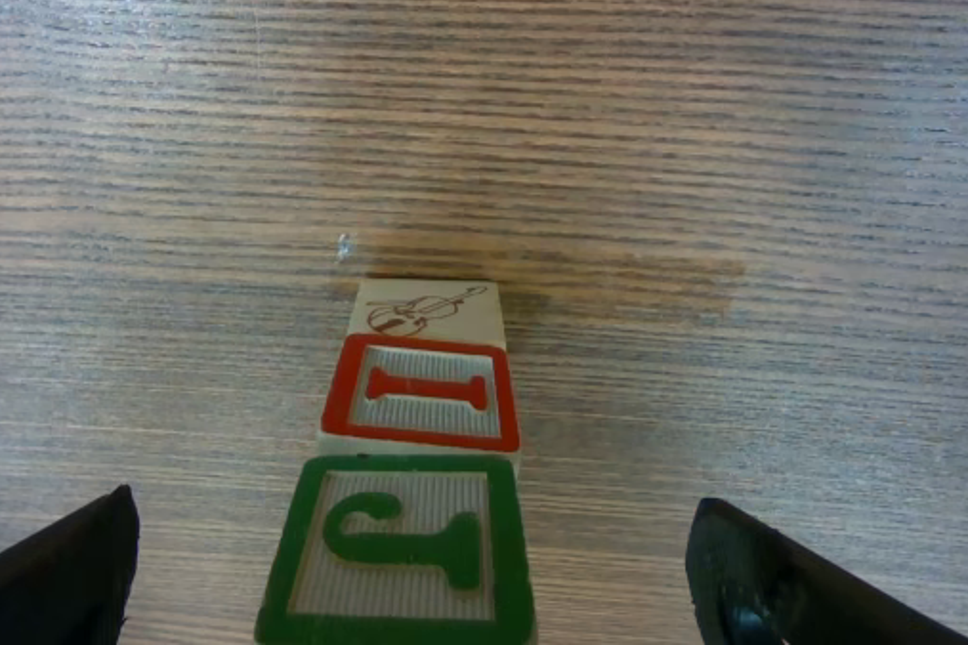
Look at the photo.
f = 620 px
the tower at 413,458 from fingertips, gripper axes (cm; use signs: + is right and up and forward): 0.0, 1.5, -0.2
